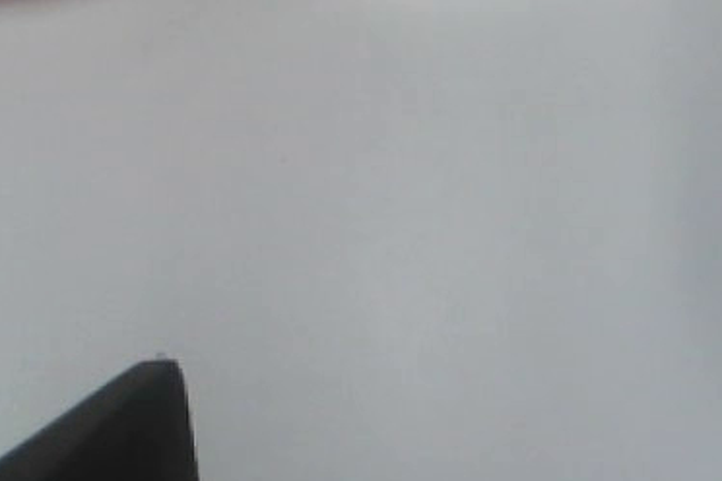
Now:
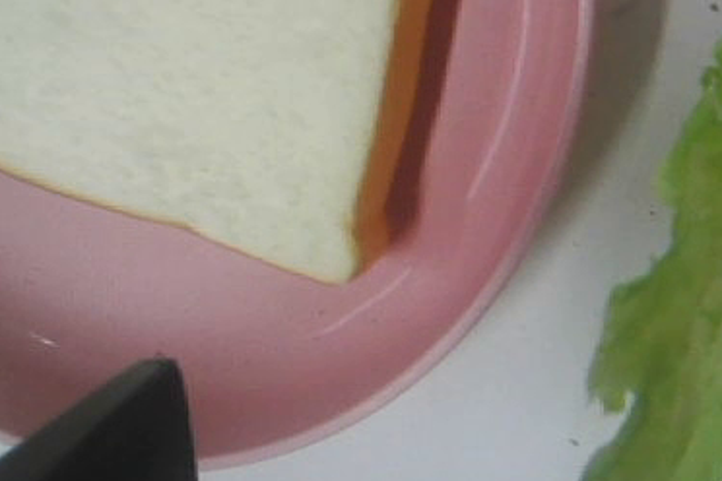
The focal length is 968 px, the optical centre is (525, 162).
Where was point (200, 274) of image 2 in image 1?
out of view
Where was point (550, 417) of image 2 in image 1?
out of view
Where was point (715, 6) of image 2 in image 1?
out of view
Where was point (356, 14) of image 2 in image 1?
out of view
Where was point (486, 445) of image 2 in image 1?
out of view
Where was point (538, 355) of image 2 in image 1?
out of view
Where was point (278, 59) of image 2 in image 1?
out of view
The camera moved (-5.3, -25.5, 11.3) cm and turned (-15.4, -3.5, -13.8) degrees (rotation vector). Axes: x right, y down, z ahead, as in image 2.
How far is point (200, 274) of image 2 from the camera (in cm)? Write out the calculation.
In image 1: out of view, so can't triangulate
Depth by eye ≈ 23.2 cm
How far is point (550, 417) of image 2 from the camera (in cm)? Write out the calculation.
In image 1: out of view, so can't triangulate
Depth by eye ≈ 22.5 cm
